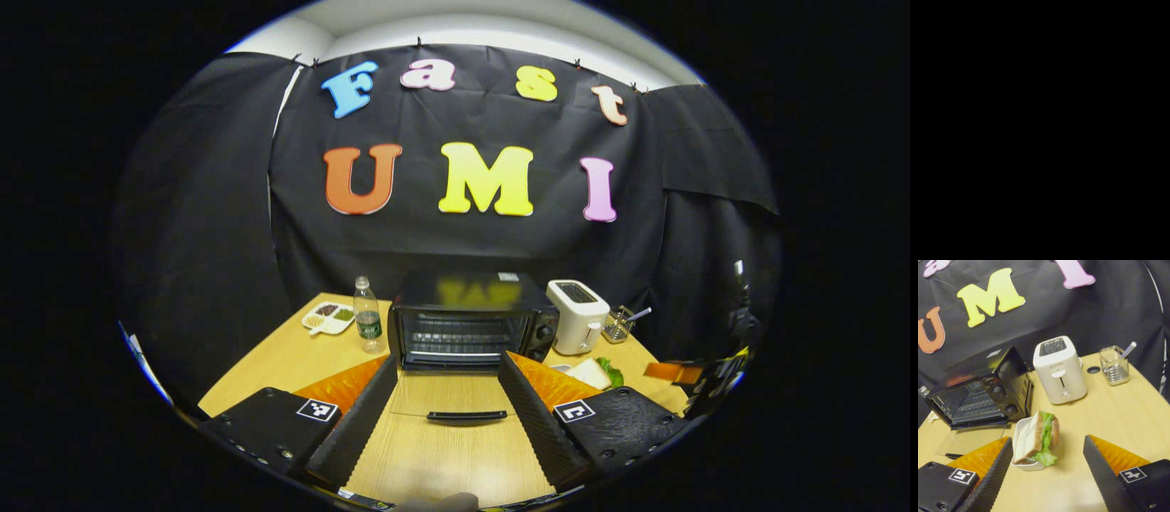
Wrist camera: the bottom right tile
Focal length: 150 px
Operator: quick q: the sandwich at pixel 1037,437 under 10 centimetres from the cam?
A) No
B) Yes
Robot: A
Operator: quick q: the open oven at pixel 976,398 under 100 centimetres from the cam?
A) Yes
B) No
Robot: A
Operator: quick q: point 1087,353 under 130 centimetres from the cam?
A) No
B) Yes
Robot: B
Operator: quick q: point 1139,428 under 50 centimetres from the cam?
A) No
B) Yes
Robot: B
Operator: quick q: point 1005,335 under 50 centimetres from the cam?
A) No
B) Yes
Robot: A
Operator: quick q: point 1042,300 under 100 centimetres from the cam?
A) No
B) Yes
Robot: B
